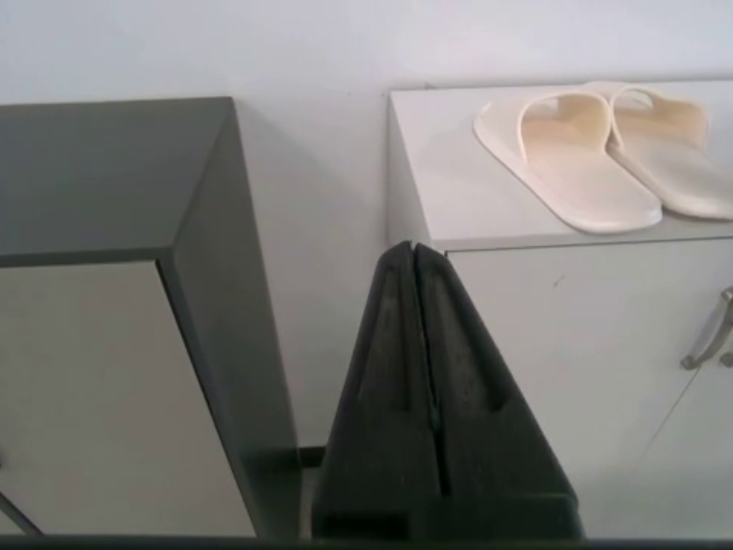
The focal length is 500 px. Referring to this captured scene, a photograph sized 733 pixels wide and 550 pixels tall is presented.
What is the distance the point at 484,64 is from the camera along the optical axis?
0.510 m

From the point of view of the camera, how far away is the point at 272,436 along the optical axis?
65.6cm

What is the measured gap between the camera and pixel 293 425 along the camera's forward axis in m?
0.853

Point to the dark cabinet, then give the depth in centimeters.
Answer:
(38, 168), 40.5 centimeters

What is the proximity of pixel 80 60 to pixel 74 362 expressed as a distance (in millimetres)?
295

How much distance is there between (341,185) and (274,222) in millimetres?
95

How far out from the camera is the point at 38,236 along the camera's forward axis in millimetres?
337

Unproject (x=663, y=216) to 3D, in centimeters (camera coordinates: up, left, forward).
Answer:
(4.1, -20.7, 34.7)

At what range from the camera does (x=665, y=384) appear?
444 mm

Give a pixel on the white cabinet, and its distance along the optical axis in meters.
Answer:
[411, 168], 0.402 meters

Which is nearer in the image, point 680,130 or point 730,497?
point 680,130

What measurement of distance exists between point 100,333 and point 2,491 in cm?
26.4

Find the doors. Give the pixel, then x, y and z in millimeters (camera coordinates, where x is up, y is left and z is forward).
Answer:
(574,320), at (-35, -161, 384)

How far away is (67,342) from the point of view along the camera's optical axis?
370 millimetres

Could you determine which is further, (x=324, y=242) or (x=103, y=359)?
(x=324, y=242)

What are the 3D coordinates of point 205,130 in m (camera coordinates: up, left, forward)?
(0.130, 0.145, 0.454)

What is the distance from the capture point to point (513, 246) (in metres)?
0.335

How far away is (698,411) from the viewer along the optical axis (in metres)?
0.480

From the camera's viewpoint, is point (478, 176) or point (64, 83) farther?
point (64, 83)

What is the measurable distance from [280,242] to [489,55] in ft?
1.045
